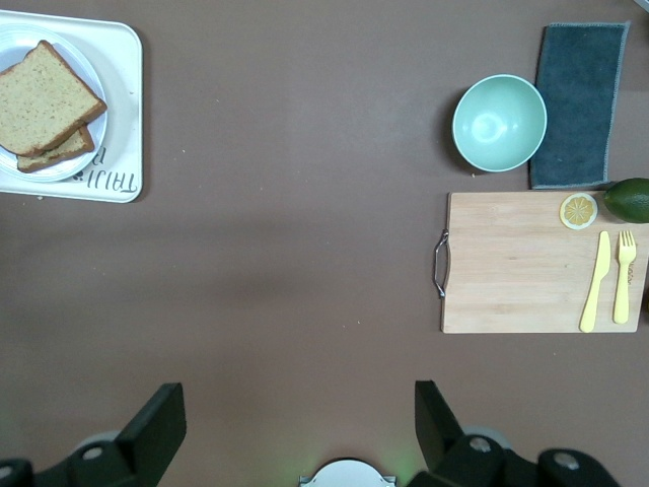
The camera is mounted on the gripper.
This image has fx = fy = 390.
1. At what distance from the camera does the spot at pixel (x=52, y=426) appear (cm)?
about 71.4 cm
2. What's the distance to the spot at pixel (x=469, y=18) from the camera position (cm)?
about 57.3 cm
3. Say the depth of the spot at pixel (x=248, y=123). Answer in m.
about 0.606 m
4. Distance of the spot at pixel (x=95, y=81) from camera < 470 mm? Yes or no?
no
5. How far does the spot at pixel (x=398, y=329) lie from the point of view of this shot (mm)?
about 670 mm
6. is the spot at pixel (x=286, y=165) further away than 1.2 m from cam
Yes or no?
no
